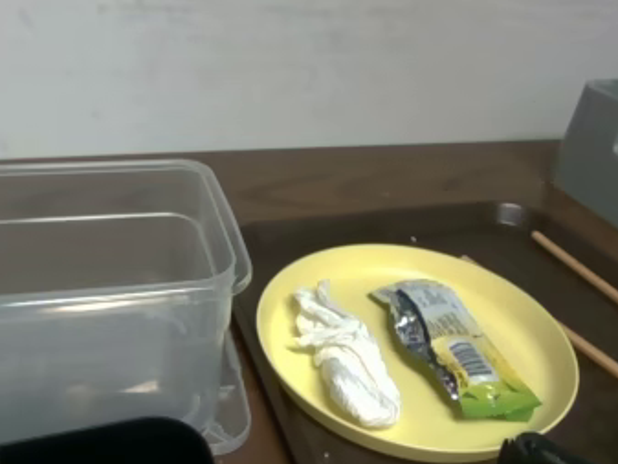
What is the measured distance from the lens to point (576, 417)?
0.340 meters

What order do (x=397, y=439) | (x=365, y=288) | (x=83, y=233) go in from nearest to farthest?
(x=397, y=439) → (x=83, y=233) → (x=365, y=288)

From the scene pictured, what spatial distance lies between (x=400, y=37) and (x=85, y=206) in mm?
403

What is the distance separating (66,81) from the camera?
0.536m

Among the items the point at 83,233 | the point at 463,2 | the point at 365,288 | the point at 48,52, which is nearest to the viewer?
the point at 83,233

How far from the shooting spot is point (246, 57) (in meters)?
0.578

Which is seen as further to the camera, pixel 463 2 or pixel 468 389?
pixel 463 2

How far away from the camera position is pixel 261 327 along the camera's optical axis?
351 mm

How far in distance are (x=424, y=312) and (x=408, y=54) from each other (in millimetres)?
350

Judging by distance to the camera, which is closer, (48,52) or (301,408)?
(301,408)

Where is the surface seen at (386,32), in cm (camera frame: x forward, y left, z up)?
(61.1, -7.4, 19.8)

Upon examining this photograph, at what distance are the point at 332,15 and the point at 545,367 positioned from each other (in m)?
0.384

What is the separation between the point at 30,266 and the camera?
13.54 inches

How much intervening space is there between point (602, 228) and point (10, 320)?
50.2 cm

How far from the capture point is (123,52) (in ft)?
1.773

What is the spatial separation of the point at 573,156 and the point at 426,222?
19.2cm

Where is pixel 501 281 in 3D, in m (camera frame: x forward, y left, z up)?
(0.410, -0.126, -0.033)

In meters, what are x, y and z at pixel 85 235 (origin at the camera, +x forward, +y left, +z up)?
(0.341, 0.133, -0.002)

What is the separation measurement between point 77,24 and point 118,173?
0.854 feet

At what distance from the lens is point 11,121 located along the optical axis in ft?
1.762

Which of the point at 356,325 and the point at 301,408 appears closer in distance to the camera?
the point at 301,408

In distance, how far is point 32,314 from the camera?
0.727ft

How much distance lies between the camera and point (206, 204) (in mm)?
314
